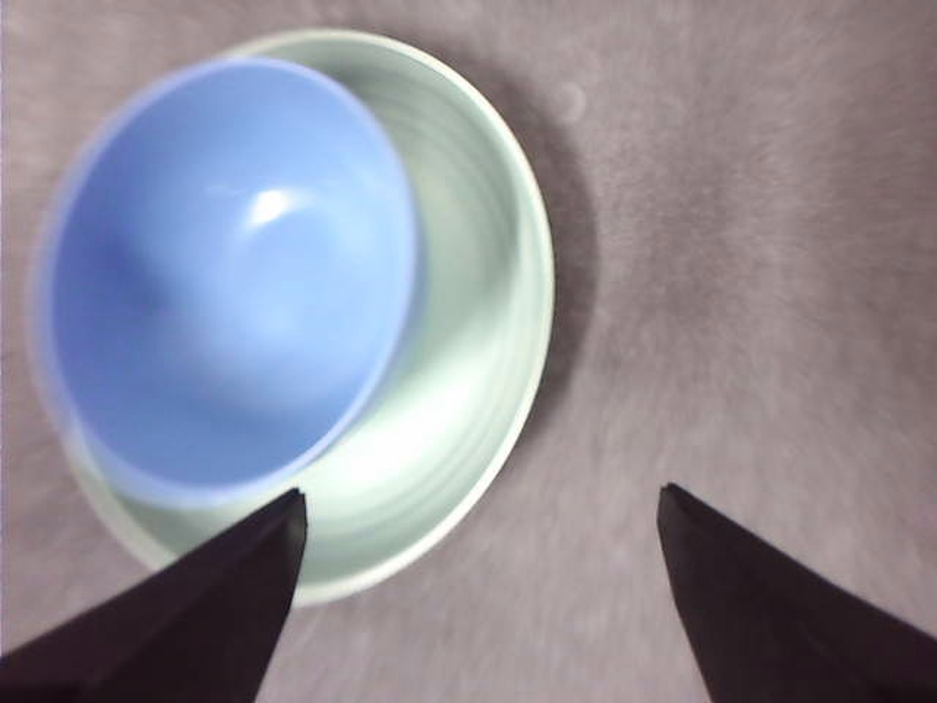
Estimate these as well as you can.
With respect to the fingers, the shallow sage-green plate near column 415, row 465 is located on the left.
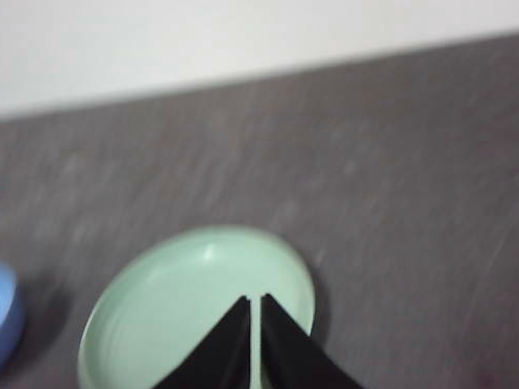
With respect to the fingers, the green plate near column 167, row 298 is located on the left.
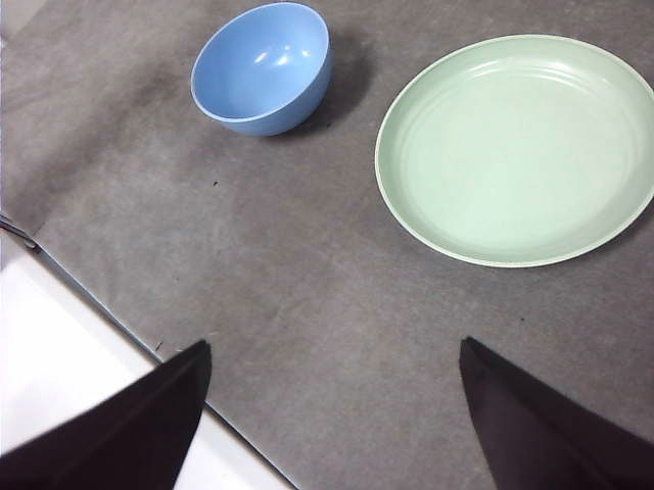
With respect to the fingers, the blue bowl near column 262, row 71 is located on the left.
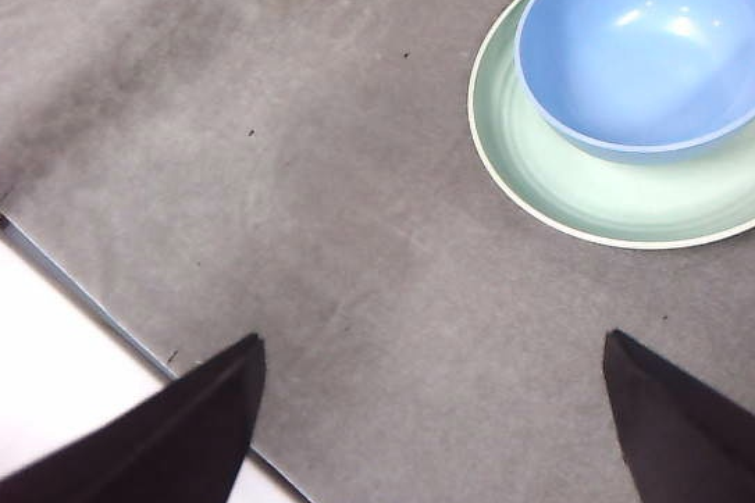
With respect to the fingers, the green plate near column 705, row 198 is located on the right.
